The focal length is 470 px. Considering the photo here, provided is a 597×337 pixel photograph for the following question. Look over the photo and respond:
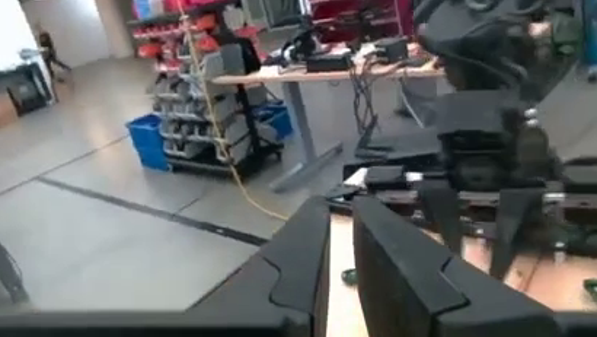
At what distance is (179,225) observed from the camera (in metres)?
2.952

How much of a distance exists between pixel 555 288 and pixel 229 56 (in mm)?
2534

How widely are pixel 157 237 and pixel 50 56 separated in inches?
145.23

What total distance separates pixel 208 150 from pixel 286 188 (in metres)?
0.815

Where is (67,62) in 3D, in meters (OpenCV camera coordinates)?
(-2.756, -1.273, 5.545)

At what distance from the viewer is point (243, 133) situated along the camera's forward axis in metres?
3.309

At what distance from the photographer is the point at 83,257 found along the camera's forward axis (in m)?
2.858

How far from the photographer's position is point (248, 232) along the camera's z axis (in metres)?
2.681

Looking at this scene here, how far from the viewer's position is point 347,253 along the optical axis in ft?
2.577

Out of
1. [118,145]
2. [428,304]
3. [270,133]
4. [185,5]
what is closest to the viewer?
[428,304]

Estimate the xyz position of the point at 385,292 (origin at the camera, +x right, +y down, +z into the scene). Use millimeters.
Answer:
(15, 21, 83)

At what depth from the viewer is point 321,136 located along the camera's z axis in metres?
3.659

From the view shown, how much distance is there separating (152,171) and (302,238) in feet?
13.401

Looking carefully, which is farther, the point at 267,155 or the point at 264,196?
the point at 267,155

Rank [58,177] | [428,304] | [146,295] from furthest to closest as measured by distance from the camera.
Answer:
1. [58,177]
2. [146,295]
3. [428,304]

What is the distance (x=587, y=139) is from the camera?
2.717 meters

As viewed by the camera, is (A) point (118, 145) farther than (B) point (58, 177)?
Yes

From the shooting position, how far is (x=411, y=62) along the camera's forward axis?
2.032m

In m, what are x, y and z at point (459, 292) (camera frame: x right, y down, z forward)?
(0.022, 0.016, 0.064)

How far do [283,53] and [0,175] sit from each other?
11.748ft

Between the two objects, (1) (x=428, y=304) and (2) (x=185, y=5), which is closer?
(1) (x=428, y=304)

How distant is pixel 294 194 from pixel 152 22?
1561 millimetres

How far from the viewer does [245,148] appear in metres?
3.328
